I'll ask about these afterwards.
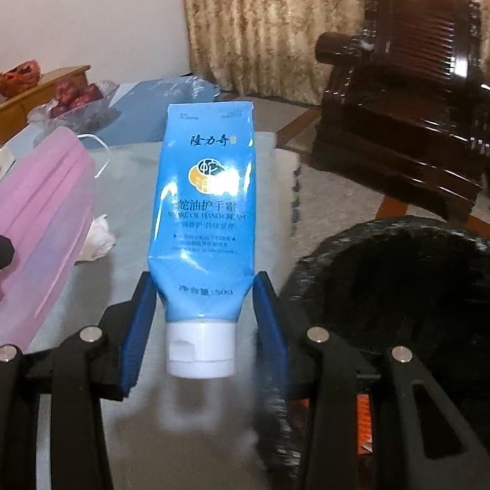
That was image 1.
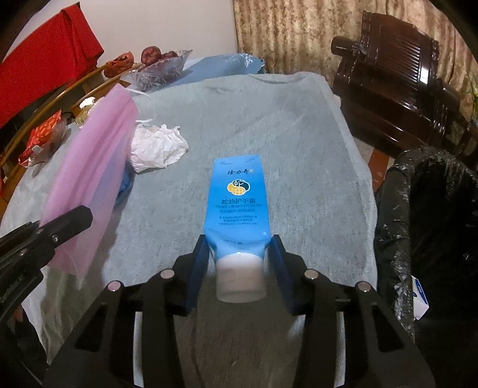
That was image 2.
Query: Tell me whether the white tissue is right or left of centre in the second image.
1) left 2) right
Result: 1
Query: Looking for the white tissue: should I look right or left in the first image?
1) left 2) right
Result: 1
